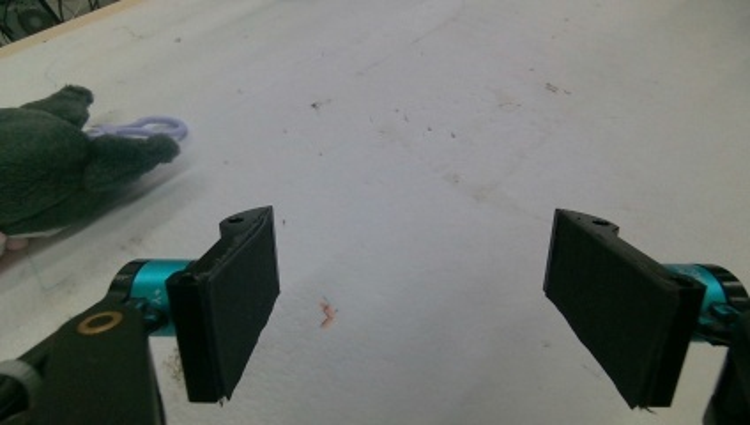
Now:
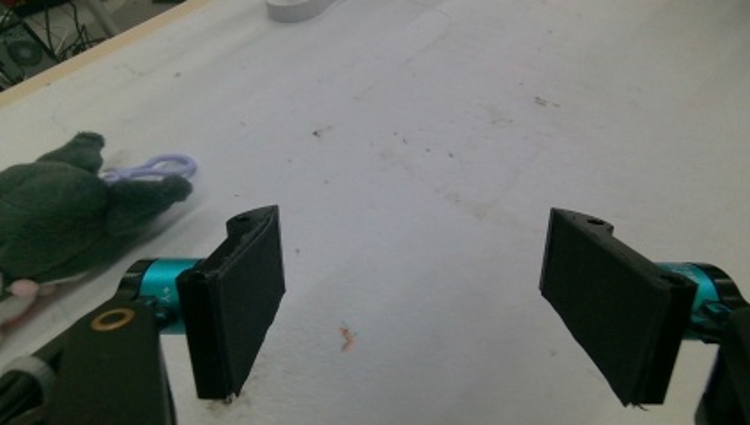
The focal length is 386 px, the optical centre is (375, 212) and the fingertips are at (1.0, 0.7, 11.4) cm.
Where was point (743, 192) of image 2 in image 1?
out of view
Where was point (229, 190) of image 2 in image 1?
[218, 156]
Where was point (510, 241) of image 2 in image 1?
[509, 226]
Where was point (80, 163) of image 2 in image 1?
[63, 115]
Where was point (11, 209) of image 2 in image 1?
out of view
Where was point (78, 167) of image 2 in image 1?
[60, 118]
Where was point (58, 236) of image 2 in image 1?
[30, 185]
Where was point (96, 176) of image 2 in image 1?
[79, 129]
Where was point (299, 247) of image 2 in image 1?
[286, 218]
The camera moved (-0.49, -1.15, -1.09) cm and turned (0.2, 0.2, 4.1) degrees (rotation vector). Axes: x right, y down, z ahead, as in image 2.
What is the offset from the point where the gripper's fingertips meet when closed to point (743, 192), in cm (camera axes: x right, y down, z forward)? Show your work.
Same point in image 1: out of view, so can't triangulate
Depth ≈ 19.0 cm
Right of the camera ≈ 18.4 cm
Down from the camera ≈ -1.0 cm
From the fingertips = (right, down, depth) − fingertips = (18.4, -1.0, 19.0) − (1.0, 0.7, 11.4) = (17.4, -1.7, 7.6) cm
Would the fingertips close on that exact spot? no
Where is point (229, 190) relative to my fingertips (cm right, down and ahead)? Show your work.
Same point in image 1: (218, 156)
Lens distortion: small
Without the rotation = (218, 156) rotated by (-0.2, -0.2, -4.1) degrees = (213, 169)
Disparity in y = 169 − 190 = -21 px
Pixels from centre = 169 − 212 = -43 px
Depth = (focal length × move down − pixels from centre × move ahead) / disparity = (386 × (-1.15) − (-43) × (-1.09)) / (-21) = (-443.9 − 46.87) / (-21) = -490.77 / (-21) = 23.4 cm
Right of the camera = (x − centre x) × depth / focal length = (229 − 375) × 23.4 / 386 = -8.9 cm
Down from the camera = (y − centre y) × depth / focal length = (190 − 212) × 23.4 / 386 = -1.3 cm
From the fingertips = (right, down, depth) − fingertips = (-8.9, -1.3, 23.4) − (1.0, 0.7, 11.4) = (-9.9, -2.0, 12.0) cm
Would the fingertips close on that exact spot? no
